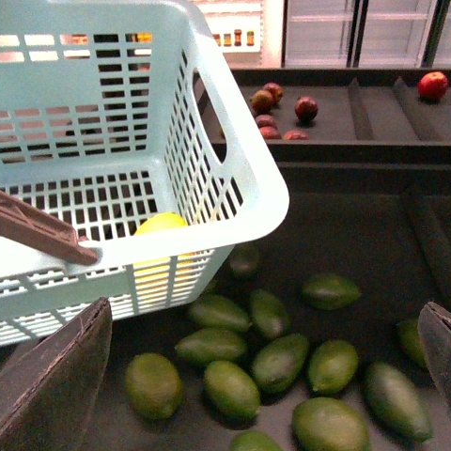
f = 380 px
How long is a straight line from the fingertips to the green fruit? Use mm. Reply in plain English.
The fingertips are 335 mm from the green fruit.
